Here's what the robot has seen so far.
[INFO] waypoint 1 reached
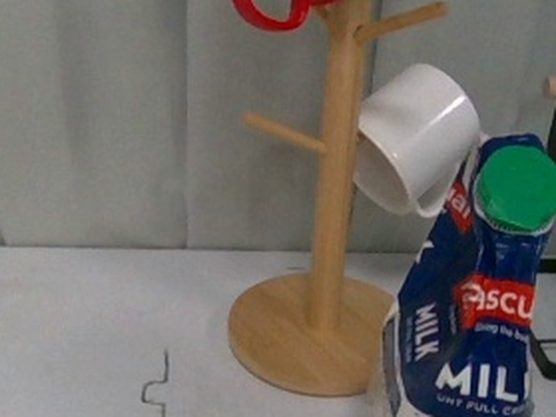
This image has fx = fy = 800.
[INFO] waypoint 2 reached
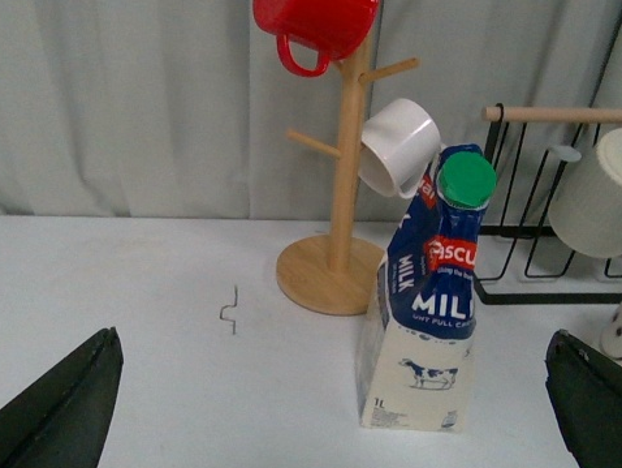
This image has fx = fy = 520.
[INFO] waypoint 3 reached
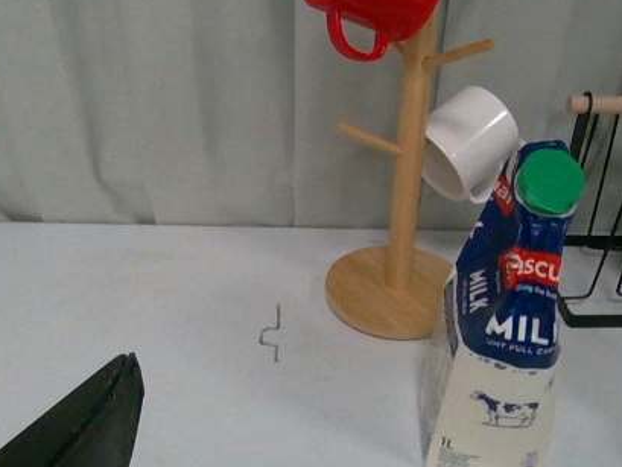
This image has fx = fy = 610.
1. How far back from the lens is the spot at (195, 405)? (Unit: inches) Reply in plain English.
Around 17.0 inches.
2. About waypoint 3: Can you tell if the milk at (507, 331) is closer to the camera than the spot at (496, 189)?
yes
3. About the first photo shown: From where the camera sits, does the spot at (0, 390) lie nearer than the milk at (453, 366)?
no
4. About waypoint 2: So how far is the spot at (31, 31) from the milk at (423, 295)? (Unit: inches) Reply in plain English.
Best guess: 16.7 inches.
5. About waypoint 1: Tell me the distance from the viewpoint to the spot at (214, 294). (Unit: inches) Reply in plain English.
It's roughly 22.9 inches from the lens.
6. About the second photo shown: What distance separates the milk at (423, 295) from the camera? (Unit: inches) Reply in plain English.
Looks like 12.2 inches.
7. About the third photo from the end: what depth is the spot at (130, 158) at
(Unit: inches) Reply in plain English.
It's roughly 22.5 inches from the lens.
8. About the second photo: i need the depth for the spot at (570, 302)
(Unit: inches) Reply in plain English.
Roughly 21.0 inches from the viewpoint.
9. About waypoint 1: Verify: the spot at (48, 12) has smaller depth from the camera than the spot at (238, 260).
yes
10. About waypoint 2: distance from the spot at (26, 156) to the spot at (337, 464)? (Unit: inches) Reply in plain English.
It's about 17.7 inches.
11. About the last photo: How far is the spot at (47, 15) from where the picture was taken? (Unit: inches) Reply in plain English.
The spot at (47, 15) sits about 19.3 inches away.
